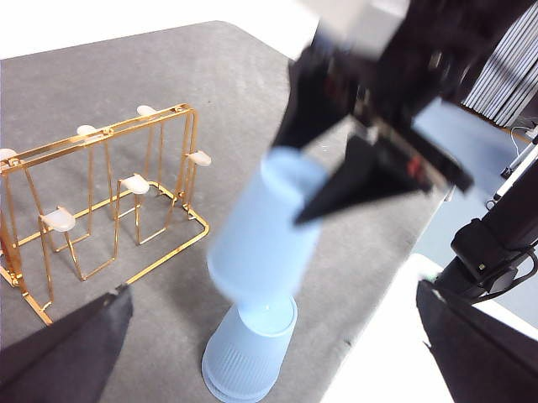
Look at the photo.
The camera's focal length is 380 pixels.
fingertip-to-blue cup at (258, 255) lateral offset (centimetres; use signs: + is right) ... -1.3
forward distance from fingertips along the approach axis to the blue cup at (258, 255) (centimetres) ... 13.3
